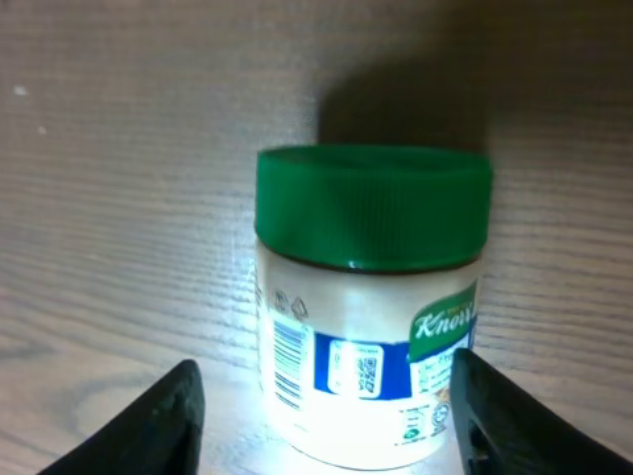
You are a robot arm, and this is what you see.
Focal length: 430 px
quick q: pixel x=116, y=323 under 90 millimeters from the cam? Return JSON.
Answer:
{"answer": false}
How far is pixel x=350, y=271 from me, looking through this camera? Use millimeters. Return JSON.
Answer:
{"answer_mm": 99}
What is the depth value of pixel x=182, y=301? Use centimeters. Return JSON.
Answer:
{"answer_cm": 19.1}
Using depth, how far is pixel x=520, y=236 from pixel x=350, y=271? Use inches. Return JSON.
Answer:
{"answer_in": 3.3}
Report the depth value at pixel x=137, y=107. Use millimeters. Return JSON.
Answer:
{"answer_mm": 169}
